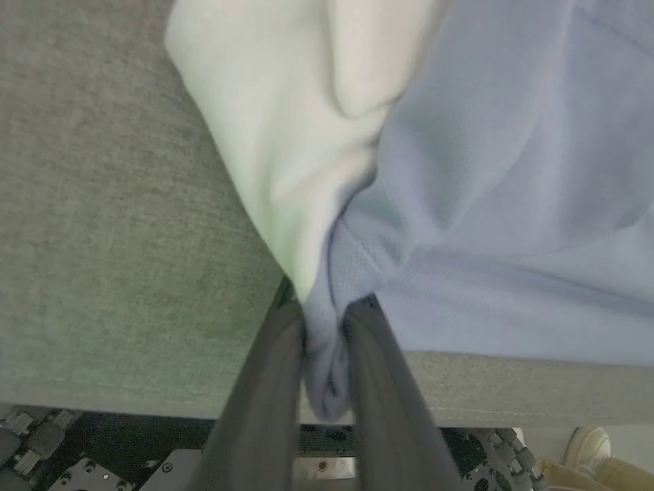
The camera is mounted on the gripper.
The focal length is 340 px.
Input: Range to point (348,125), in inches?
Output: 3.5 in
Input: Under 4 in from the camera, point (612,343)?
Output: no
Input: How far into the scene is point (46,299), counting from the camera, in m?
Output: 0.084 m
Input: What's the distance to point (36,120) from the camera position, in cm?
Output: 7.5 cm
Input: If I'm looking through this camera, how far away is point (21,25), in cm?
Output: 6.8 cm
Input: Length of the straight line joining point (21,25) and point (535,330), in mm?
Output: 201 mm
